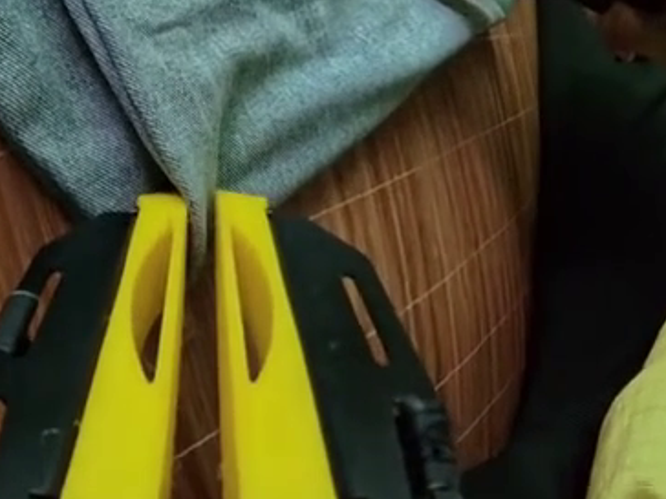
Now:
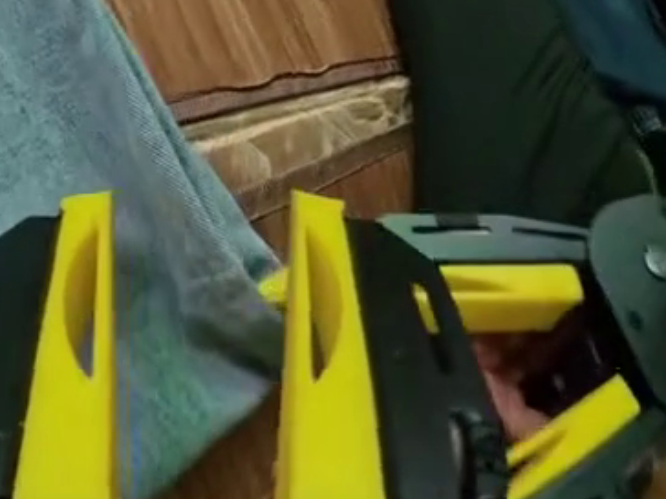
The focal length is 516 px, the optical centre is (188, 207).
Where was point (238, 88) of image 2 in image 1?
out of view
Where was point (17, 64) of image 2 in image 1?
out of view
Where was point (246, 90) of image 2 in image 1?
out of view
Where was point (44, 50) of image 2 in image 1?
out of view
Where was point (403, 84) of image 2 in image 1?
out of view
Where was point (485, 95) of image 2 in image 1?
out of view
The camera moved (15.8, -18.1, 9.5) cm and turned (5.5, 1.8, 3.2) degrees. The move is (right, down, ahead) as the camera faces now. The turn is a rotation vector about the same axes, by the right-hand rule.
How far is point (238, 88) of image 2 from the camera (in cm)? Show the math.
In image 1: out of view, so can't triangulate
Estimated depth ≈ 28.0 cm
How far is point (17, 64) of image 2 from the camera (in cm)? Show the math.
In image 1: out of view, so can't triangulate
Estimated depth ≈ 19.6 cm
